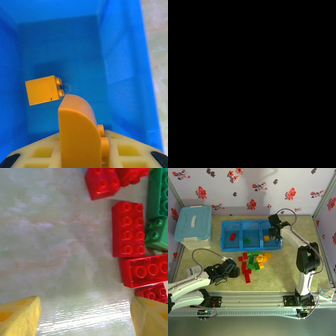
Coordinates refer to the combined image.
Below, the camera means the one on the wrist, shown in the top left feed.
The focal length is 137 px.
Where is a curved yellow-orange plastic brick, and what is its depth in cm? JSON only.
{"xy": [76, 129], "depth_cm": 6.2}
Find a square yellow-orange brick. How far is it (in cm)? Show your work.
Pixel: (43, 89)
Opposite edges: (27, 93), (60, 86)
Size in the image = √((60 − 27)² + (93 − 86)²) = 34 px
Real size ≈ 4.3 cm
Depth = focal length × real size ÷ size in the image = 137 × 4.3 ÷ 34 = 17.3 cm
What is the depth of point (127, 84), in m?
0.122
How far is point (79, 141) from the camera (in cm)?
6.3
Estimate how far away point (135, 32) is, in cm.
10.1
